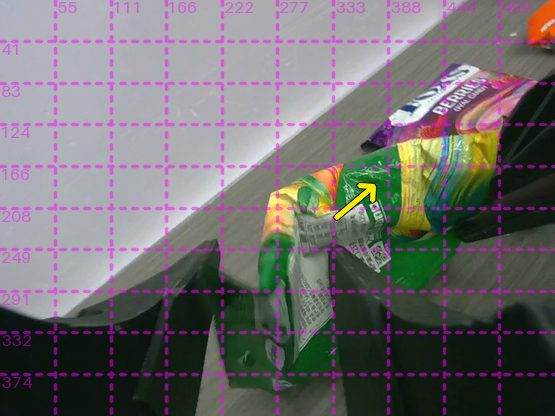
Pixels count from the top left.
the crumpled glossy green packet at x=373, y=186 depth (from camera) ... 6 inches
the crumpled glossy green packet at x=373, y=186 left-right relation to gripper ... Right
